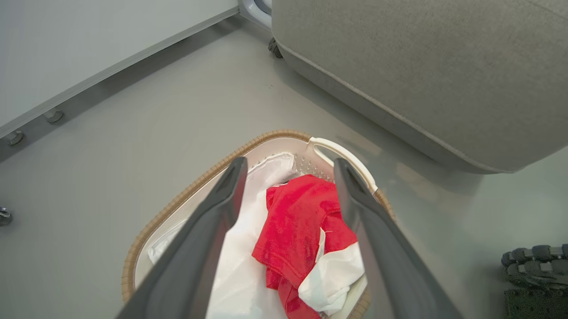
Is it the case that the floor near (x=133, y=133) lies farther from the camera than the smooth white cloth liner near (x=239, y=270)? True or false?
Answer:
true
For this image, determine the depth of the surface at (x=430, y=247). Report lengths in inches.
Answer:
16.9 inches
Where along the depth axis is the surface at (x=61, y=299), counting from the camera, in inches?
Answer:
13.9 inches
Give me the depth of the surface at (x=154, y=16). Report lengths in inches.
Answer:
20.4 inches
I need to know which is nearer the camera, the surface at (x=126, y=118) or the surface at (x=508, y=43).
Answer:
the surface at (x=508, y=43)
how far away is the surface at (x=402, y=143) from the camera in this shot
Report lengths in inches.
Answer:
21.0 inches
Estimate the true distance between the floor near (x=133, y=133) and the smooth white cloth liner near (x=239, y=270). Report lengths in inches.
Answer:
16.7 inches
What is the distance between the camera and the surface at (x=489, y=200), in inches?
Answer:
18.7 inches
